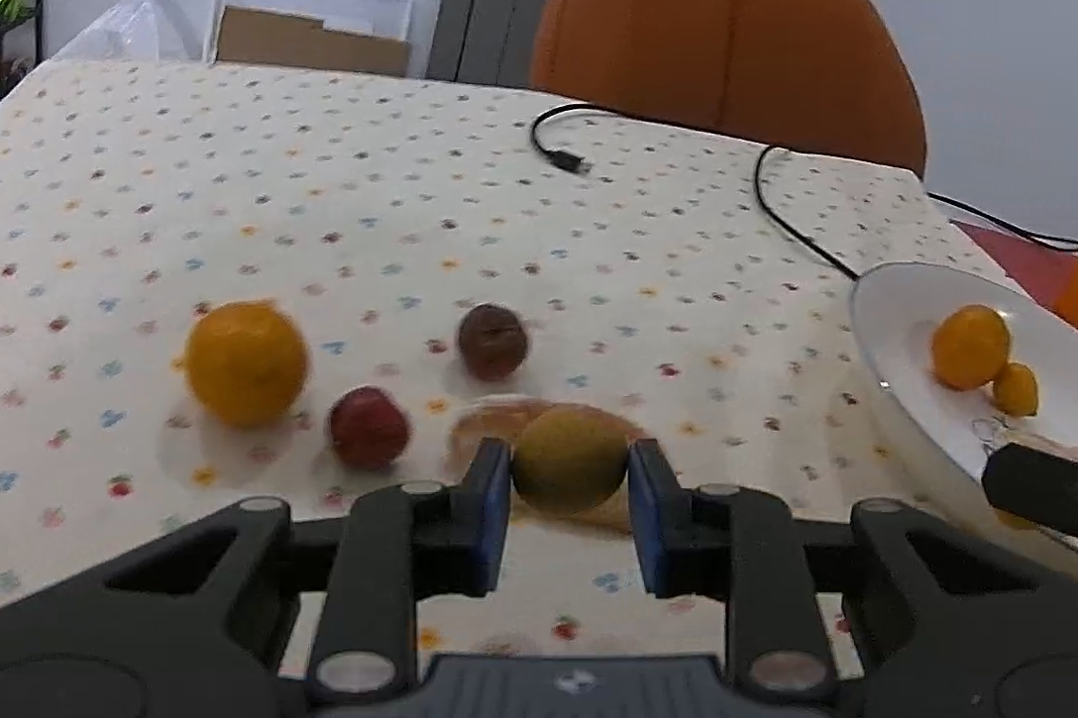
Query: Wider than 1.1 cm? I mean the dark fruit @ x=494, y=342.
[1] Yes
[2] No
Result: 1
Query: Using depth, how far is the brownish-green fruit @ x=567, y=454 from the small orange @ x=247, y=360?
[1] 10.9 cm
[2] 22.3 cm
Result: 1
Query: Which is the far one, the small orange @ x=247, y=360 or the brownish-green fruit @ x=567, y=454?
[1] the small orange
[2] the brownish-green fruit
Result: 1
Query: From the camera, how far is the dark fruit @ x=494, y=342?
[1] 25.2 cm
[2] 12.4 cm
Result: 1
